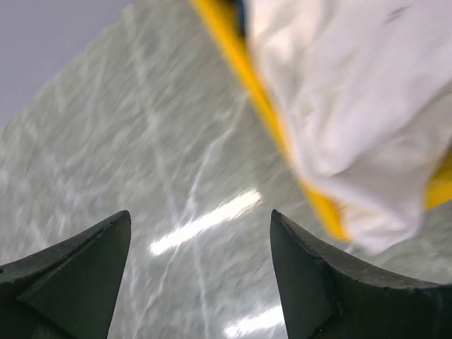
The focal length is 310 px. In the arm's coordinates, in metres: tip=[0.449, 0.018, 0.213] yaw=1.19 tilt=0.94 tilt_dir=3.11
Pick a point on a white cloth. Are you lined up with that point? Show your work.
White cloth: pixel (354, 70)
Spot straight below the gripper: (282, 197)
Error right in the picture: about 0.069 m
Error up in the picture: about 0.102 m
Picture right, in the arm's axes = (cos(yaw), sin(yaw)) = (cos(1.19), sin(1.19)) = (0.372, 0.928)
Picture up, in the arm's axes = (-sin(yaw), cos(yaw)) = (-0.928, 0.372)
Move = error right * picture right + error up * picture up = 0.069 * (0.372, 0.928) + 0.102 * (-0.928, 0.372) = (-0.069, 0.102) m
Goal = tip + move = (0.449, 0.018) + (-0.069, 0.102) = (0.380, 0.120) m
Distance to move = sqrt((-0.069)^2 + 0.102^2) = 0.123 m
Lined up (within 0.02 m)? 0.123 >= 0.02, so no
